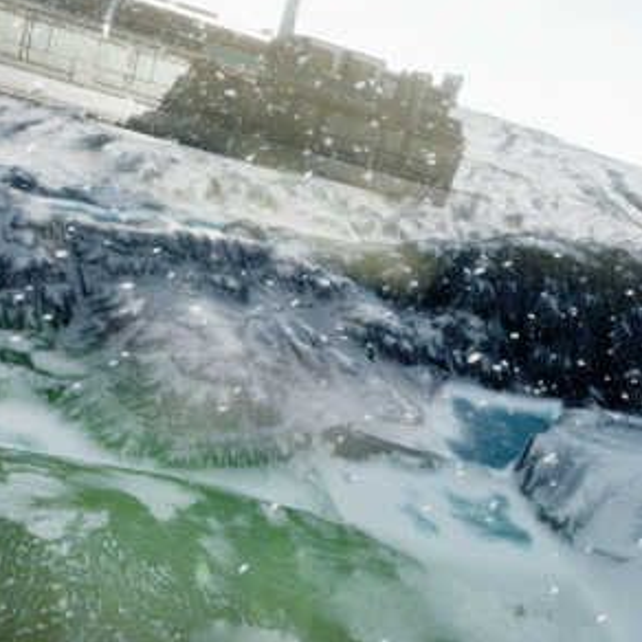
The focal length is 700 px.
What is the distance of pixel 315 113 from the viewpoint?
2643 cm

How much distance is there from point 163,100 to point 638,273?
55.5 feet

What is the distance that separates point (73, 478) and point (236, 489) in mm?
2699

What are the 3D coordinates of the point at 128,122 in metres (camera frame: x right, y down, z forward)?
(-7.07, -7.32, 25.19)

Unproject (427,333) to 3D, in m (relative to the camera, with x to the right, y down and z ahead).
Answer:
(2.23, 0.22, 14.98)

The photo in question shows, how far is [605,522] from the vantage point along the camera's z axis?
389 inches

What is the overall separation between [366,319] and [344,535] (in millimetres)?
5938

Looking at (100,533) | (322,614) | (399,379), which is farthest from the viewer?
(399,379)

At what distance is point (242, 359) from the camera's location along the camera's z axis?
32.5 feet

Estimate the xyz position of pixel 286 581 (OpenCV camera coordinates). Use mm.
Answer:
(-315, 2304, 6358)

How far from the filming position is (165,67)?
81.1 feet

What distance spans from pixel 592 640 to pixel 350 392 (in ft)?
16.1

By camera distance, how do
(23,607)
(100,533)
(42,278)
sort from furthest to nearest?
1. (42,278)
2. (100,533)
3. (23,607)

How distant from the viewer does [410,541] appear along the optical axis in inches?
337

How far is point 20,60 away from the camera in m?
23.7

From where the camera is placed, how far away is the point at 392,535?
858 centimetres

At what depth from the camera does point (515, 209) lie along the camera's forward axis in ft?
112

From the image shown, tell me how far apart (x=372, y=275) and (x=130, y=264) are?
7250 mm

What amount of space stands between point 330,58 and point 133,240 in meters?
18.8

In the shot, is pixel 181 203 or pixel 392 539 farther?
pixel 181 203

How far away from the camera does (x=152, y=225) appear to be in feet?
42.0

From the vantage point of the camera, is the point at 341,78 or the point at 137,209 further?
the point at 341,78
